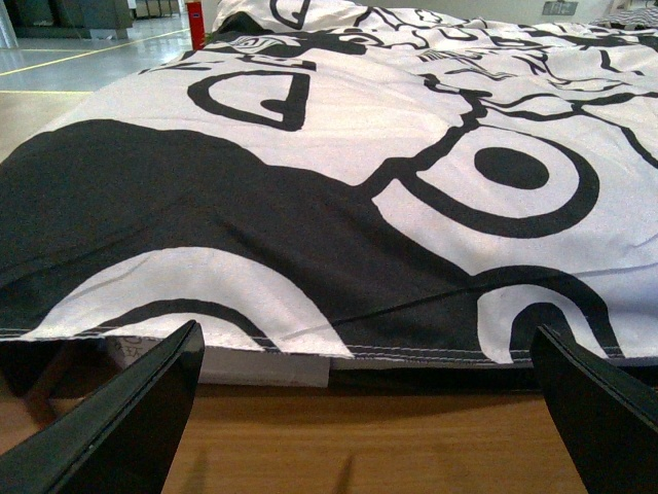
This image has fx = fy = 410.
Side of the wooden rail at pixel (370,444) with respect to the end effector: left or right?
Right

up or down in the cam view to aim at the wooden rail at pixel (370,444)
Down

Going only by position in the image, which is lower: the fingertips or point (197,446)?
Point (197,446)

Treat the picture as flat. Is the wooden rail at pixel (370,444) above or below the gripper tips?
Below

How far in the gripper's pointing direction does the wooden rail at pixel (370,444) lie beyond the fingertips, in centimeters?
About 8.5 cm

